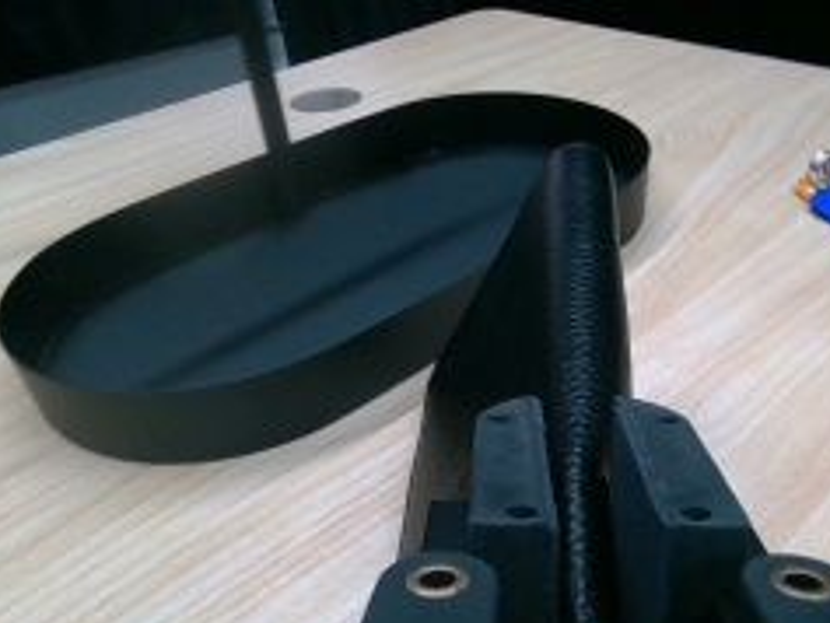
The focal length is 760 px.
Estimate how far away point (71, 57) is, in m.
1.579
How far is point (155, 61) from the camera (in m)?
1.567
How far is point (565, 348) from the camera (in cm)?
16.0
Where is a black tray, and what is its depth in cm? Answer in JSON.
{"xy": [236, 306], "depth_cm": 32.1}
